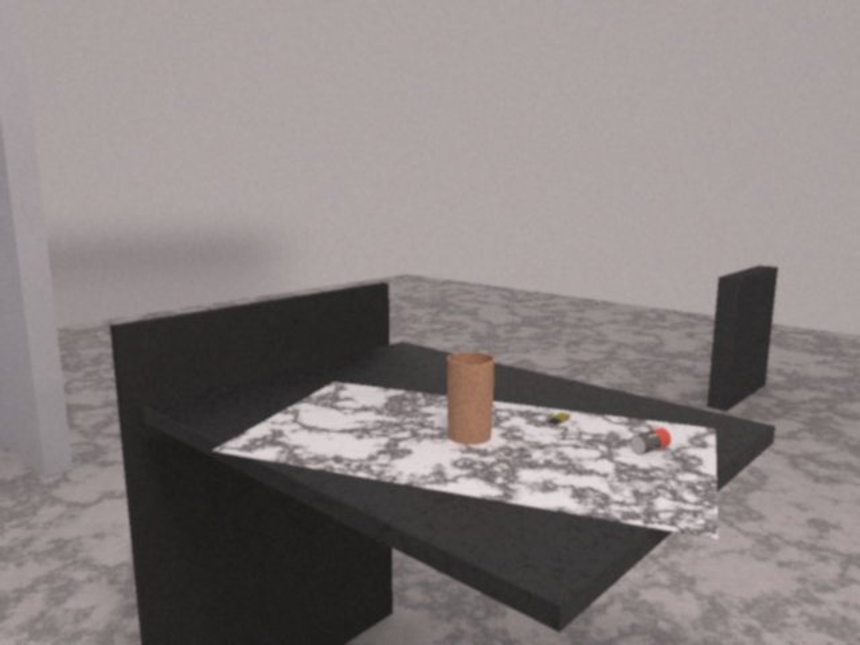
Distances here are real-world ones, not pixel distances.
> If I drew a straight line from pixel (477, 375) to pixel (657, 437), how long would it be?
24.6 cm.
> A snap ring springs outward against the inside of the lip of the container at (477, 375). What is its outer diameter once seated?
6.0 cm.
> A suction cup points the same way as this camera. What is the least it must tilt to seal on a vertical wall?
12 degrees.
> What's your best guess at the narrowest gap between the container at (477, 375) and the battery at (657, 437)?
18.3 cm.
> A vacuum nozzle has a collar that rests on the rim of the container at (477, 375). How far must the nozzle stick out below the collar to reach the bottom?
10.9 cm.
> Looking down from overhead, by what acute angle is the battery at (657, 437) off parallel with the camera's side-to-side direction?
33 degrees.
